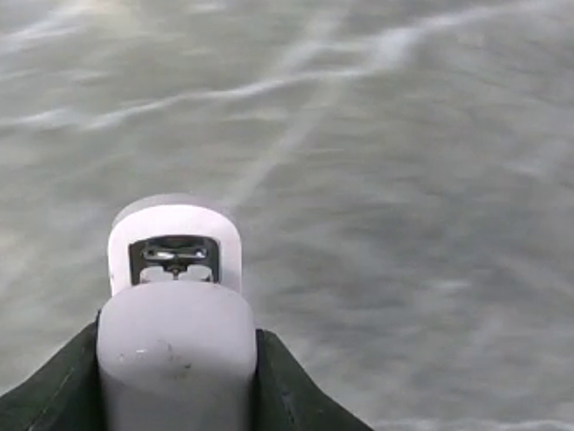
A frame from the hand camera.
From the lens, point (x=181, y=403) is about 11.8 centimeters away.
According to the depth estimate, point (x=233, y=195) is 29.0 centimeters from the camera.
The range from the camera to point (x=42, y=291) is 28.8 centimeters.
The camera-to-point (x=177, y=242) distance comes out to 14.9 centimeters.
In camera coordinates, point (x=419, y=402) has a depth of 31.5 centimeters.
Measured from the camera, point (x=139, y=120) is 28.1 centimeters away.
